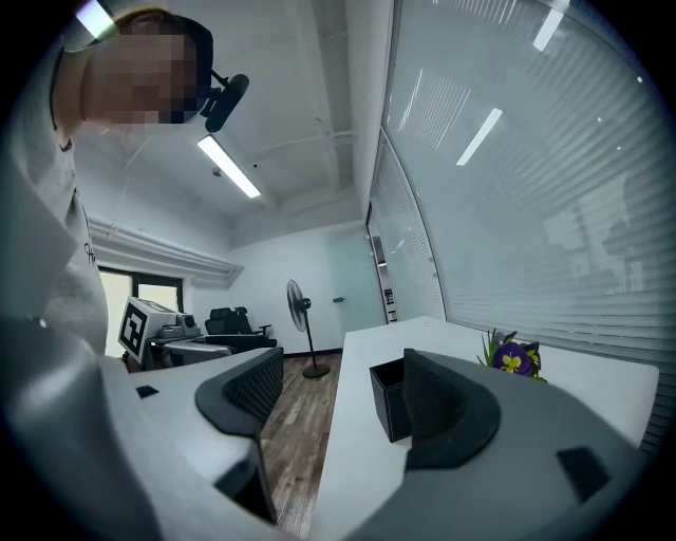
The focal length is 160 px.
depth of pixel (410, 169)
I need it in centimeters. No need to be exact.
90 centimeters
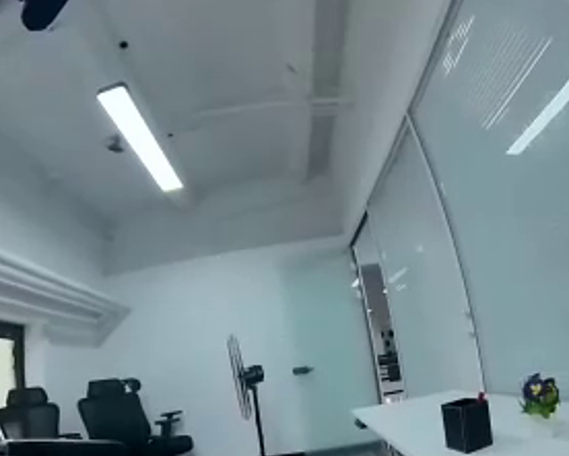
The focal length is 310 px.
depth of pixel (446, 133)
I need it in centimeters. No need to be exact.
150 centimeters
